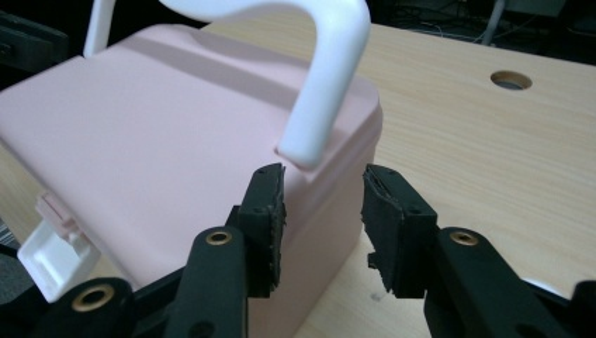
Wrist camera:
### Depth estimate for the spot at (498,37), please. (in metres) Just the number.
1.650

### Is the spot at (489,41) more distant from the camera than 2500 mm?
Nope

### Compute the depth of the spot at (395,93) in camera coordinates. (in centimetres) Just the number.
41.1

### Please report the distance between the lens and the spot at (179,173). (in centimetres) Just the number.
11.9

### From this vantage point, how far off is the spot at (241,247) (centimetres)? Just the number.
6.5

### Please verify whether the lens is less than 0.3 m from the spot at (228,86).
Yep

